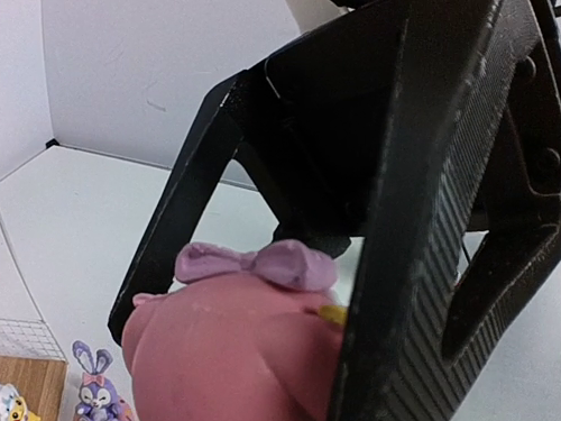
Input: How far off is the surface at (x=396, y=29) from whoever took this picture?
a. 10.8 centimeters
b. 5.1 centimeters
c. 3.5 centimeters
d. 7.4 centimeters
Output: d.
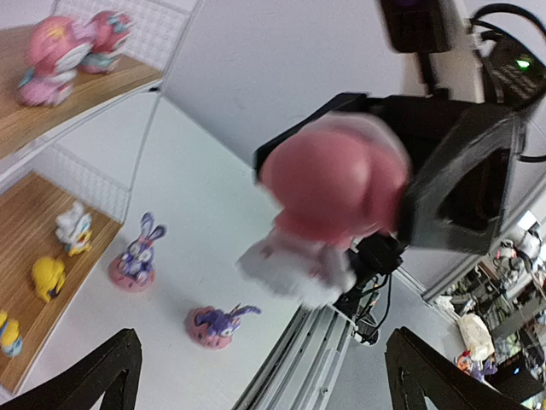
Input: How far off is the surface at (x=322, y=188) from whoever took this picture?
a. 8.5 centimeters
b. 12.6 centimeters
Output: a.
